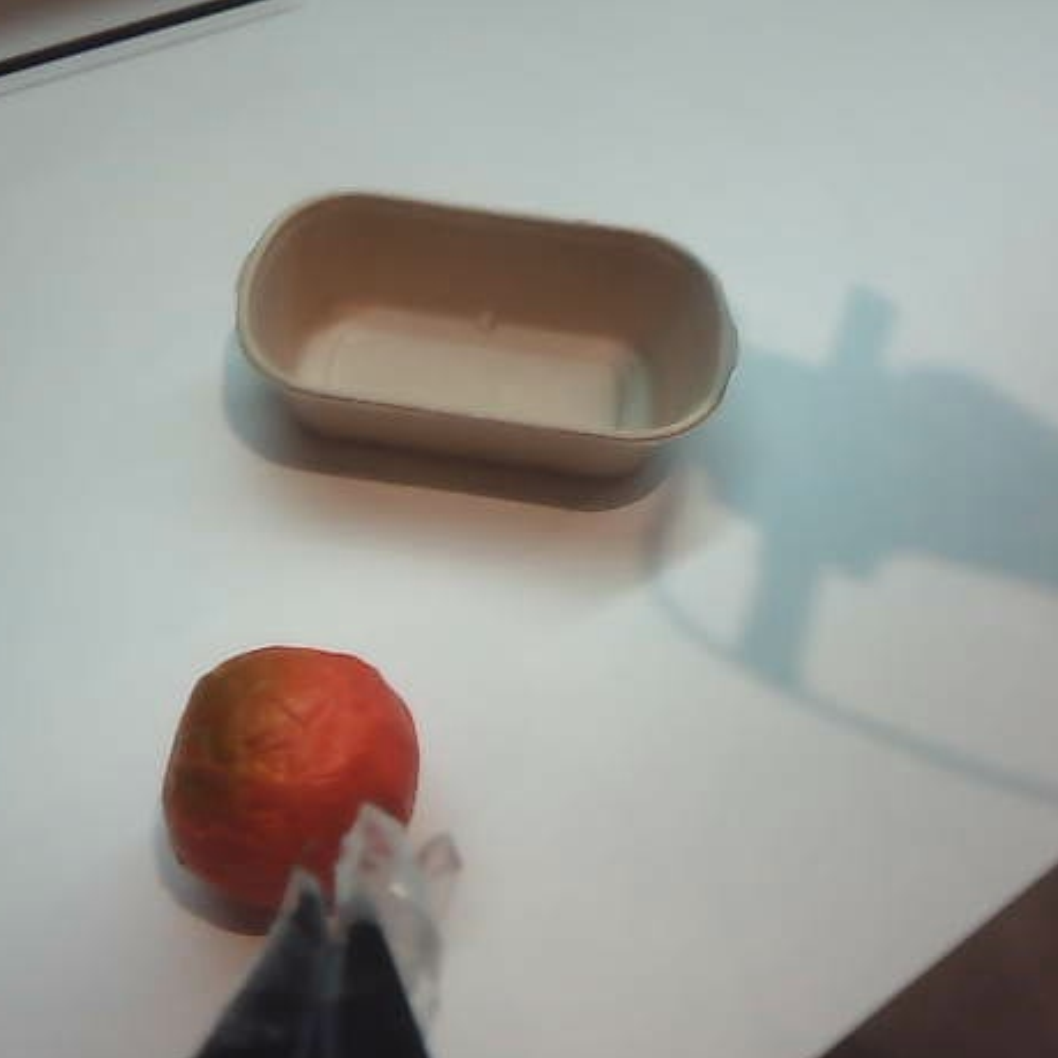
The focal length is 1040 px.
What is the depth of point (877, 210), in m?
0.519
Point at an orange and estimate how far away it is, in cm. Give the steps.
Location: (291, 734)
Opposite edges: (167, 777), (416, 777)
Span in the image = 416 - 167 = 249 px
Actual span ≈ 6.9 cm
Depth = focal length · actual span / span in the image = 1040 · 6.9 / 249 = 28.8 cm
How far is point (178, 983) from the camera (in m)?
0.310
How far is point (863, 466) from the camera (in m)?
0.430
